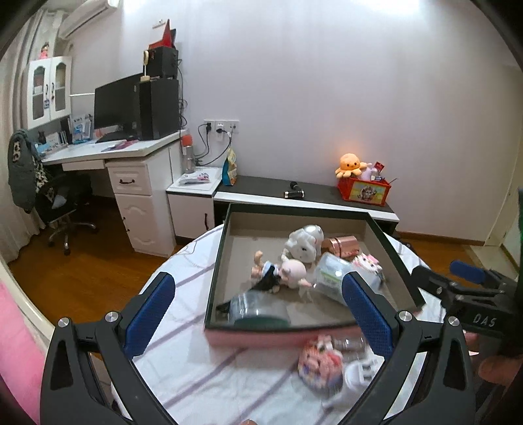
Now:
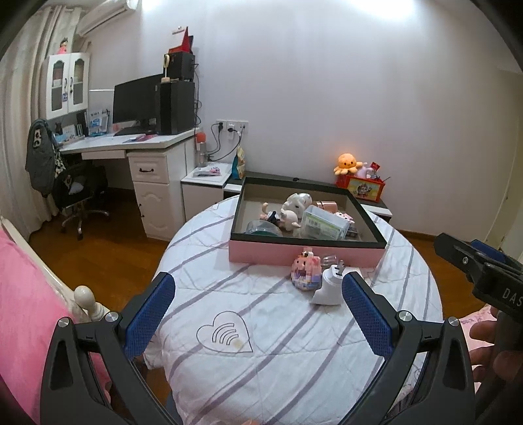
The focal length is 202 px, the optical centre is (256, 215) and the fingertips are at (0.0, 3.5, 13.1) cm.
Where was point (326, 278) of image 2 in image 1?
[349, 383]
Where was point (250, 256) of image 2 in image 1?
[239, 343]
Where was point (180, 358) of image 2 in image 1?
out of view
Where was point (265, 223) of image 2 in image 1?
[259, 299]
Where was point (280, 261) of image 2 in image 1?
[281, 345]
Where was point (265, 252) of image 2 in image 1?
[260, 340]
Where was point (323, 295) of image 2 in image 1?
[342, 400]
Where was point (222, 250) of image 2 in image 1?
[198, 328]
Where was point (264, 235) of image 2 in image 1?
[258, 325]
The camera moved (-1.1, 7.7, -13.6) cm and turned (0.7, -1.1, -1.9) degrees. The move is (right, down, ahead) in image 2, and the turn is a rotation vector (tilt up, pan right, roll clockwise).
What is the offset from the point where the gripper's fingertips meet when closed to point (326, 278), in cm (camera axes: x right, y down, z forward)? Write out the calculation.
Match in image 1: (349, 383)
Lens distortion: too large to triangulate
Depth: about 25.8 cm
Right of the camera: about 9.6 cm
Down from the camera: about 8.8 cm
From the fingertips = (right, down, depth) - fingertips = (9.6, 8.8, 25.8) - (0.0, 3.5, 13.1) = (9.6, 5.3, 12.7) cm
Between the fingers? no
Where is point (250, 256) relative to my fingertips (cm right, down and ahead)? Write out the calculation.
Match in image 1: (239, 343)
Lens distortion: too large to triangulate
Depth: about 32.3 cm
Right of the camera = (x - centre x) * depth / focal length = (250 - 256) * 32.3 / 202 = -1.0 cm
Down from the camera = (y - centre y) * depth / focal length = (256 - 215) * 32.3 / 202 = 6.6 cm
From the fingertips = (right, down, depth) - fingertips = (-1.0, 6.6, 32.3) - (0.0, 3.5, 13.1) = (-1.0, 3.1, 19.2) cm
Between the fingers? no
